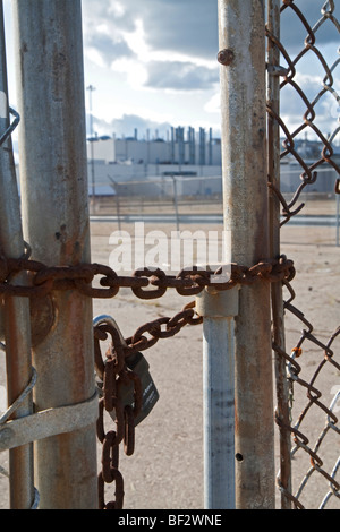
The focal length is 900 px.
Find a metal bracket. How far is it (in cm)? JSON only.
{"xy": [218, 302], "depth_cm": 108.5}
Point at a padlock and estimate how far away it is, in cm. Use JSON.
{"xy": [129, 384], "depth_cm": 108.8}
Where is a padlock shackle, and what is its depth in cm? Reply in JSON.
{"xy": [111, 324], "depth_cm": 108.1}
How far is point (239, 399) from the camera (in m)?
1.139
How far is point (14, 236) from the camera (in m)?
0.919
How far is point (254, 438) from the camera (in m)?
1.134
